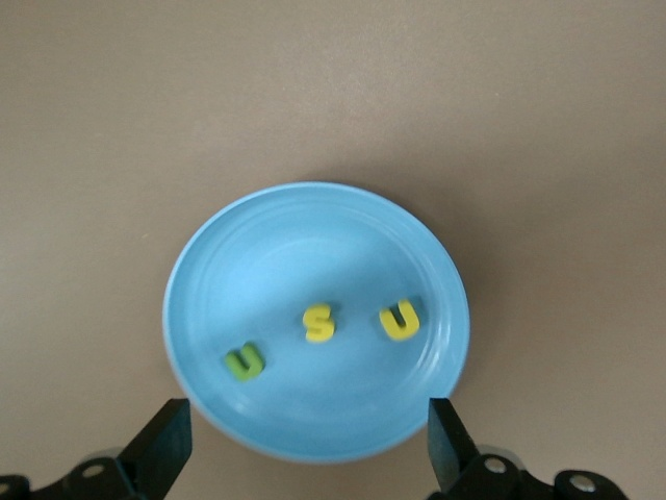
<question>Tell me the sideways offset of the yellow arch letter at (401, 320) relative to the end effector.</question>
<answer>To be in line with the yellow arch letter at (401, 320), the fingertips should slide 54 millimetres to the right.</answer>
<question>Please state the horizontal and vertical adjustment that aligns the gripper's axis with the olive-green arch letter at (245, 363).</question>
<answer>To center the olive-green arch letter at (245, 363) on the tool axis, the gripper moves 55 millimetres to the left and 27 millimetres down.</answer>
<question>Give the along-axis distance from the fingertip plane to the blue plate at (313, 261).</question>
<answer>Moving straight along its axis, the tool tip reaches the level of the blue plate after 110 millimetres.</answer>
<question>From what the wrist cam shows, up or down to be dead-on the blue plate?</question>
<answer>To point right at the blue plate, the image-frame shift for the gripper is up.</answer>
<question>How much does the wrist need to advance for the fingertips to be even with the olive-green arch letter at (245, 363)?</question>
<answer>To be level with the olive-green arch letter at (245, 363), the gripper must still advance 123 millimetres.</answer>
